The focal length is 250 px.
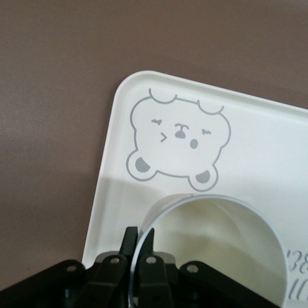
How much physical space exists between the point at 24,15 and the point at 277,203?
314mm

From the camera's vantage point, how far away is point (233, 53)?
0.260 meters

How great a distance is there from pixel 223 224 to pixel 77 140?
15.1 cm

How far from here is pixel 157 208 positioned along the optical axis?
0.185 meters

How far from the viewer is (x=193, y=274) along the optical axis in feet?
0.346

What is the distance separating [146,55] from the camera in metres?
0.248

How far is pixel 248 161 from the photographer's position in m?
0.259

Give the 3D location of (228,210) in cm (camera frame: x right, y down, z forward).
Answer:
(5.4, 4.1, 17.9)

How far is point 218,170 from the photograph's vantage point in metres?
0.254

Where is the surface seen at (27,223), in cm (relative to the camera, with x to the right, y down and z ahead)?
(-11.9, 6.5, 23.1)

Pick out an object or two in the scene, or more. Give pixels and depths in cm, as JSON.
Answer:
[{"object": "white cup", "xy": [217, 247], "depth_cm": 18.8}]

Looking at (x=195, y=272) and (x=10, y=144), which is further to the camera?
(x=10, y=144)

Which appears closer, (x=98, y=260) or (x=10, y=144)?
(x=98, y=260)

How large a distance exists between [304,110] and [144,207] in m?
0.196

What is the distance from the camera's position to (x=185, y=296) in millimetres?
108

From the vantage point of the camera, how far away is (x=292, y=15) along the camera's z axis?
27.0 centimetres

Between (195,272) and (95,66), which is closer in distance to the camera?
(195,272)
